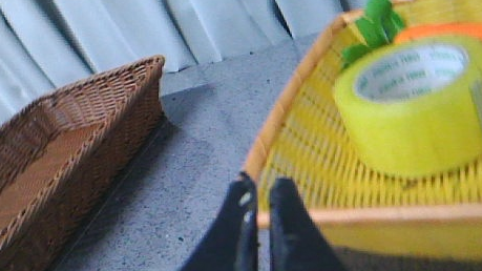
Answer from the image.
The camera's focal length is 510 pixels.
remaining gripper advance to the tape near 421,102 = 199 mm
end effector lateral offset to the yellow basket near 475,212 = right by 92 mm
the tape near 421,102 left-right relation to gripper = right
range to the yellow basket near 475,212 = 215 mm
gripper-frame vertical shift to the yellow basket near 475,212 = down by 57 mm
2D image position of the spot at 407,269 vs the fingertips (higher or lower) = lower
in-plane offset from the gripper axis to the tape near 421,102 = right by 108 mm, down by 59 mm
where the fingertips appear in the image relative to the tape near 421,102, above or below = below
